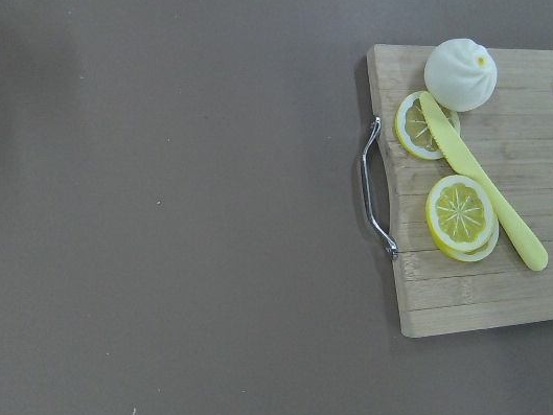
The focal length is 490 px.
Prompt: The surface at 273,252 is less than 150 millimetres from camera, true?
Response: No.

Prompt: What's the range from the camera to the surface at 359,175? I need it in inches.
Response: Estimated at 15 inches.

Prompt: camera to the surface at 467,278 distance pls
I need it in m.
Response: Its depth is about 0.39 metres.

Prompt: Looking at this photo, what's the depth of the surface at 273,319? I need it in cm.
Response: Roughly 36 centimetres.

